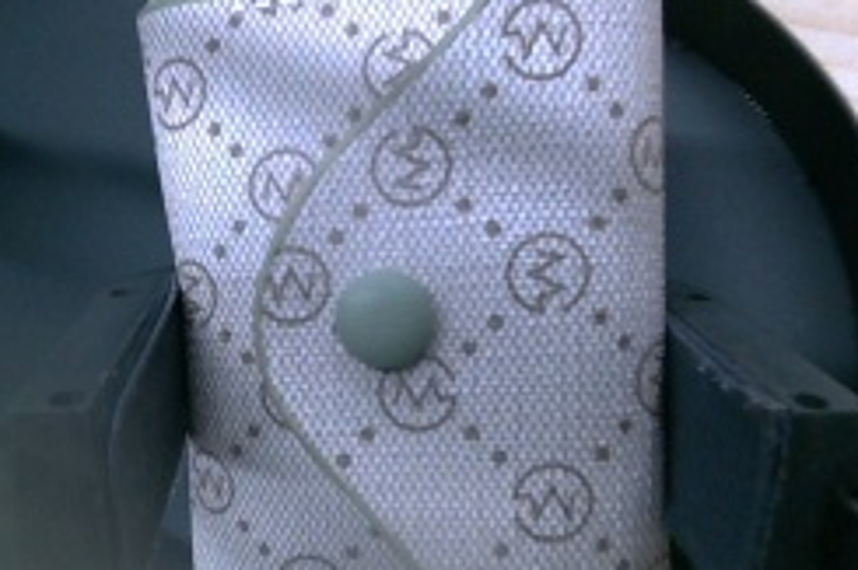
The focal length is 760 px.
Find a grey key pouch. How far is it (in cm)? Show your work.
Pixel: (414, 333)
Endpoints: (182, 299), (658, 288)
Size in pixels = sqrt((658 - 182)^2 + (299 - 288)^2) = 476 px
True size: about 5.2 cm
Depth = focal length * true size / size in pixels = 760 * 5.2 / 476 = 8.3 cm
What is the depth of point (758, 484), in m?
0.068
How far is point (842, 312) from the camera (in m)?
0.118
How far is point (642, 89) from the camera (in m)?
0.076
